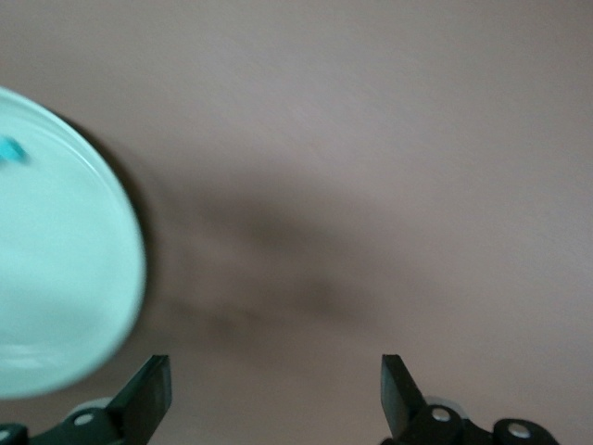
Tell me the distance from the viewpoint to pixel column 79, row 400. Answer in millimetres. 270 millimetres.
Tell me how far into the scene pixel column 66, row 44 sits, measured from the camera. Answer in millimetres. 219 millimetres.
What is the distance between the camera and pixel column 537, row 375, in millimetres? 278 millimetres.
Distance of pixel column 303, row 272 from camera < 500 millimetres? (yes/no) Yes.
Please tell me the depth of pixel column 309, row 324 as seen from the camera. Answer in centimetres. 26.3 centimetres.
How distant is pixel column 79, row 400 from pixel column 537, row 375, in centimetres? 35.4 centimetres.
